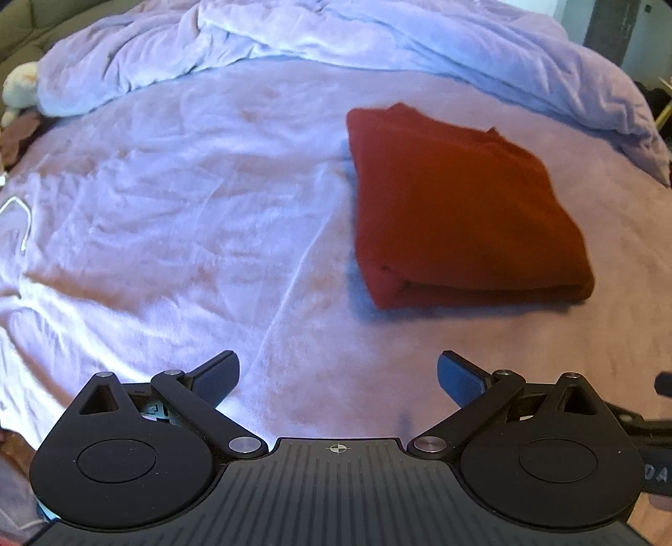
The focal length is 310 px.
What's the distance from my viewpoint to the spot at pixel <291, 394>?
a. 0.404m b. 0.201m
b.

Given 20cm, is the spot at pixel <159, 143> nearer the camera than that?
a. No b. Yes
a.

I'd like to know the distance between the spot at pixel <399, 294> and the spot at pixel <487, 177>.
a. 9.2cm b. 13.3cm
b.

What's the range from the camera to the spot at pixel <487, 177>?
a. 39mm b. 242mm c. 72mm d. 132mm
b.

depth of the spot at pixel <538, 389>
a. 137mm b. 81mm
b.

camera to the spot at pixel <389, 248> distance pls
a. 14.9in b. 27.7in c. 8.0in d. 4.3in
c.

